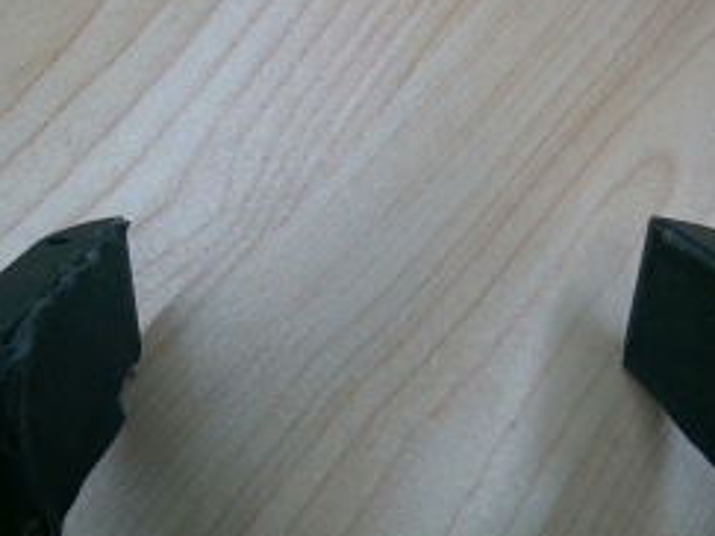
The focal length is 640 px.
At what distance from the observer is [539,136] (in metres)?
0.119

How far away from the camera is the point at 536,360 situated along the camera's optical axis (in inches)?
3.97

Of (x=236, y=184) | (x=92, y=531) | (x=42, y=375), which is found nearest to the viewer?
(x=42, y=375)

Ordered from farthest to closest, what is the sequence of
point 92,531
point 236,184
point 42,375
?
point 236,184 > point 92,531 > point 42,375

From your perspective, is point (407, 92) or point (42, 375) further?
point (407, 92)

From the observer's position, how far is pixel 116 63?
0.405ft

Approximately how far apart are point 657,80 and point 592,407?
0.224 ft

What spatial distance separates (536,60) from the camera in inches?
5.01

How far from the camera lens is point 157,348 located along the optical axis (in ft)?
0.326

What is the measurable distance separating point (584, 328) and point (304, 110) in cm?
6.3

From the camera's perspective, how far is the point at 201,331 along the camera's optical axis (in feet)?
0.331

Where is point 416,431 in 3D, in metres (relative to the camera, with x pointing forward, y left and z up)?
(0.095, -0.009, -0.024)

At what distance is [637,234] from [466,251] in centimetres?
3.0

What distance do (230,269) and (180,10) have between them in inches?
2.39

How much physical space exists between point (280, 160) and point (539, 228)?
0.155 feet

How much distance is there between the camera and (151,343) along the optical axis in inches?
3.92

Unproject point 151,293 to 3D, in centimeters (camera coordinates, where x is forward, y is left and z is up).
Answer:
(10.3, 3.4, -0.4)

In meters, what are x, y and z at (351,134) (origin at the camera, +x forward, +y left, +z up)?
(0.118, 0.001, 0.025)

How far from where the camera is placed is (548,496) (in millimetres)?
92

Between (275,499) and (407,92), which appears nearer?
(275,499)

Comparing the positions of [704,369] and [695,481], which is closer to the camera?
[704,369]

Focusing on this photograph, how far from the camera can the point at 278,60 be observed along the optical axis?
125 mm
